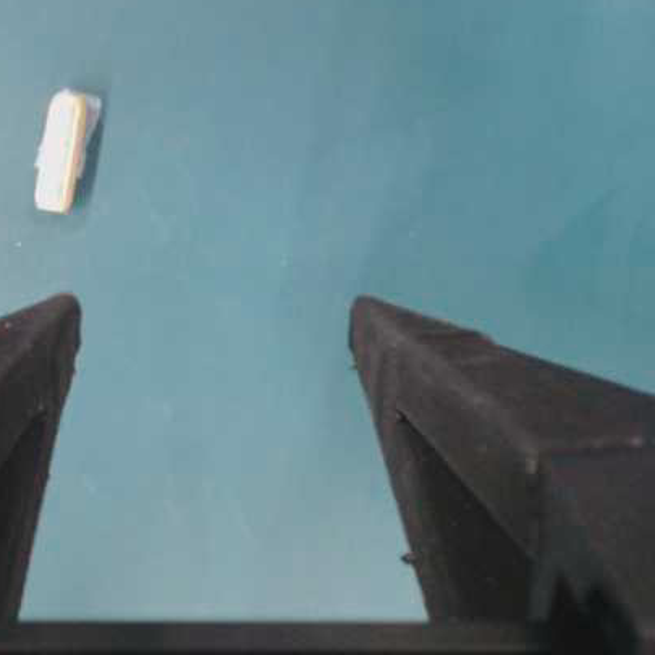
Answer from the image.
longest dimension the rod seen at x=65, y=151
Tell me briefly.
Measured along its longest side, the rod seen at x=65, y=151 is about 0.025m.
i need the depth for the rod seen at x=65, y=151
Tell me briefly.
From the lens, the rod seen at x=65, y=151 is about 0.209m away.
